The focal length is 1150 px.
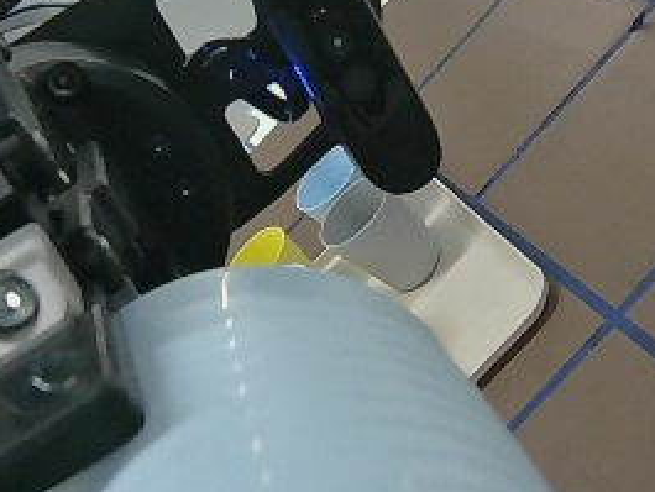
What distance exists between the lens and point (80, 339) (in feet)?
0.52

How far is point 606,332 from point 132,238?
1.923 ft

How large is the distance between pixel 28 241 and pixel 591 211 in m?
0.75

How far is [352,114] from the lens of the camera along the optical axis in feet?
0.97

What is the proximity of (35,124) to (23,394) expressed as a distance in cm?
5.8

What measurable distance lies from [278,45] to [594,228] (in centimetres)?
60.6

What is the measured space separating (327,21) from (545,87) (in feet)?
2.56

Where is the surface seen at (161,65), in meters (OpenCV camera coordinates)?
(-0.048, -0.053, 0.334)

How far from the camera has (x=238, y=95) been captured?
0.31m

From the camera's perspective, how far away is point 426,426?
5.88 inches

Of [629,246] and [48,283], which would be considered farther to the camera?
[629,246]

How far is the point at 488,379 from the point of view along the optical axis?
0.85 meters

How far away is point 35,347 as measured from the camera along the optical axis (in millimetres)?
161

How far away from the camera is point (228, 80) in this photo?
0.31 metres

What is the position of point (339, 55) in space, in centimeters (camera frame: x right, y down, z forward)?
(0.3, -4.9, 29.2)

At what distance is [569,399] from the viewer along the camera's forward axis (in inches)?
30.73

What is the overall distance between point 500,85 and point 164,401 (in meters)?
0.98

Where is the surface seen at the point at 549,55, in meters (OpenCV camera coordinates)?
(0.206, -0.177, 1.063)

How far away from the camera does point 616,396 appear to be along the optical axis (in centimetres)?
75.2
